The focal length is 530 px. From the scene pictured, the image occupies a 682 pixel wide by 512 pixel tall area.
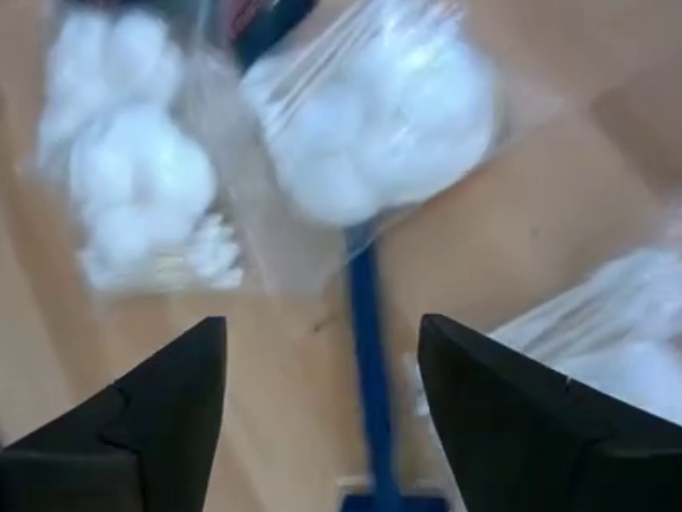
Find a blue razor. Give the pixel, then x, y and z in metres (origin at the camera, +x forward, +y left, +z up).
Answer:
(371, 389), at (0.191, -0.010, -0.048)

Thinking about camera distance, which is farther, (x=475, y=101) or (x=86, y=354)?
(x=86, y=354)

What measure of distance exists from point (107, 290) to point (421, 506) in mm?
154

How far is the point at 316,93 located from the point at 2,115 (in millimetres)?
218

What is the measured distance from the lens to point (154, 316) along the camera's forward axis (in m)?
0.237

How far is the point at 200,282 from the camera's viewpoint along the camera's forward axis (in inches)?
8.39

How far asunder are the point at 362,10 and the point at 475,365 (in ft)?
0.507

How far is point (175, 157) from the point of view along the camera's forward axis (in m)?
0.205

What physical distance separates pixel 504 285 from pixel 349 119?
77mm

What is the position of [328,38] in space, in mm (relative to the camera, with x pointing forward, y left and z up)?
(200, 5, 82)

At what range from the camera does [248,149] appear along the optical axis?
0.210 metres

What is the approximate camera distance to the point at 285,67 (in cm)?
20.6

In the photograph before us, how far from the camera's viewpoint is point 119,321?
0.805 ft

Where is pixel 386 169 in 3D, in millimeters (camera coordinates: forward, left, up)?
(176, -14, 28)

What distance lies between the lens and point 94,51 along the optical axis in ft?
0.738

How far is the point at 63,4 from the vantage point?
23.4cm

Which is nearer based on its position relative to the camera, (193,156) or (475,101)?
(475,101)

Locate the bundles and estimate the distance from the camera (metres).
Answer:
(376, 114), 0.177 metres

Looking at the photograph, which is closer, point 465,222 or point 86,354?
point 465,222
